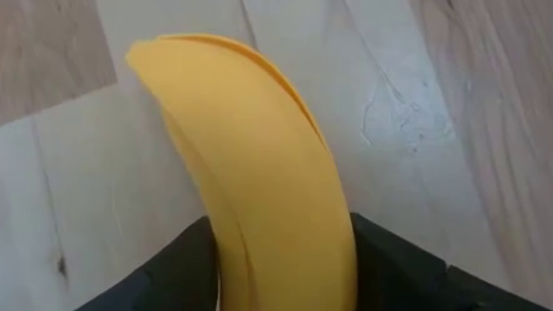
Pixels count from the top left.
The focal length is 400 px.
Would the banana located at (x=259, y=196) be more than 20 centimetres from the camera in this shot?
nope
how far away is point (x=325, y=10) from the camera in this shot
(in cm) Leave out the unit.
11.6
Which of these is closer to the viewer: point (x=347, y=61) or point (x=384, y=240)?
point (x=384, y=240)
